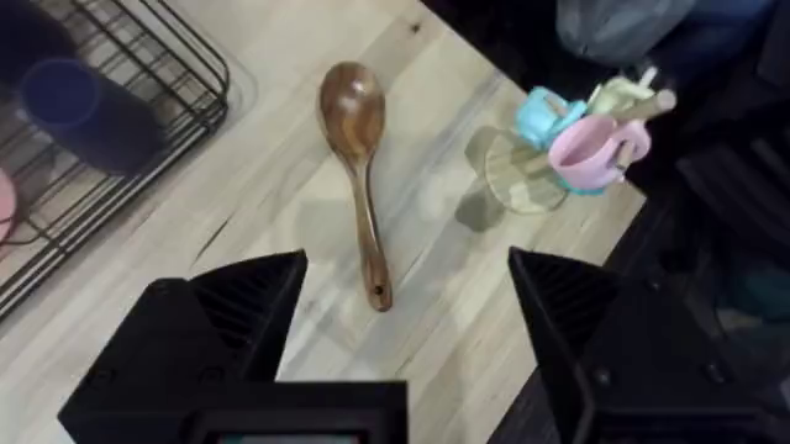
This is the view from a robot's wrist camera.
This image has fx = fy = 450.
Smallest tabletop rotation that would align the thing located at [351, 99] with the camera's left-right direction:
87°
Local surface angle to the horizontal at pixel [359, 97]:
10°
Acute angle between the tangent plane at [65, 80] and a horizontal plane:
3°
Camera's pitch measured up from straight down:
12°
